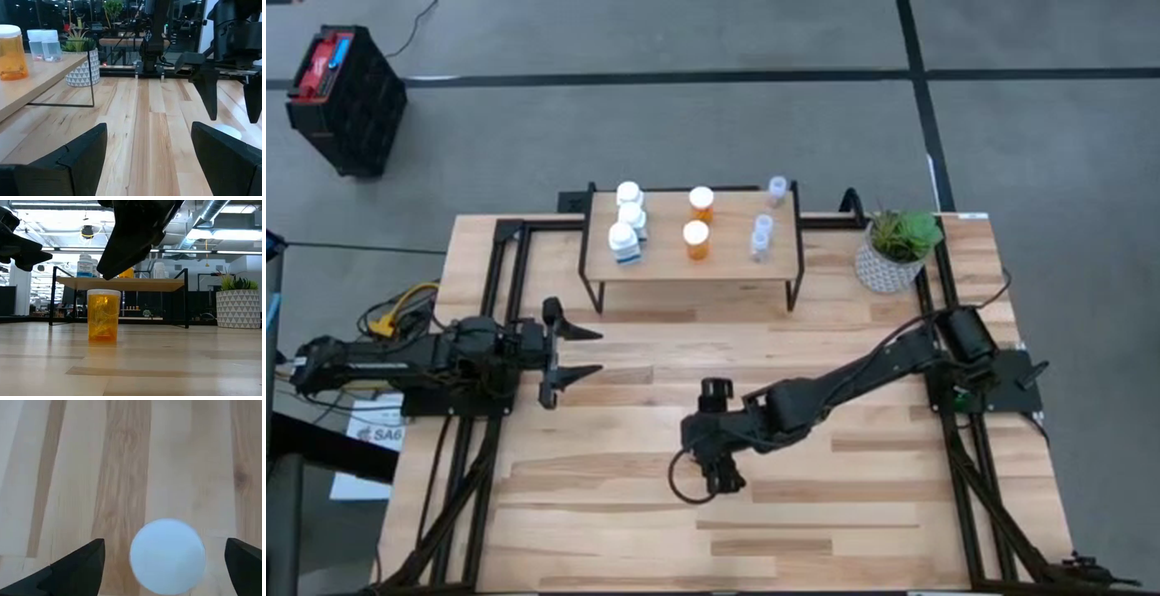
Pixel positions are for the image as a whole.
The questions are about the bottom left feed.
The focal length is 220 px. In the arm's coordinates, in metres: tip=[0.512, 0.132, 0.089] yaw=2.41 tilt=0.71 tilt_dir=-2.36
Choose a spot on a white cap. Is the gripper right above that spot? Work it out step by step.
White cap: at (168, 555)
Where the gripper would land: (163, 555)
Gap right in the picture ~ 0.004 m
Gap up in the picture ~ 0.001 m
Picture right, in the arm's axes = (cos(yaw), sin(yaw)) = (cos(2.41), sin(2.41)) = (-0.744, 0.668)
Picture up, in the arm's axes = (-sin(yaw), cos(yaw)) = (-0.668, -0.744)
Move = gap right * picture right + gap up * picture up = 0.004 * (-0.744, 0.668) + 0.001 * (-0.668, -0.744) = (-0.004, 0.002) m
Goal = tip + move = (0.512, 0.132) + (-0.004, 0.002) = (0.508, 0.134) m
Length of the move = sqrt((-0.004)**2 + 0.002**2) = 0.004 m
Lined up (within 0.02 m)? 0.004 < 0.02, so yes
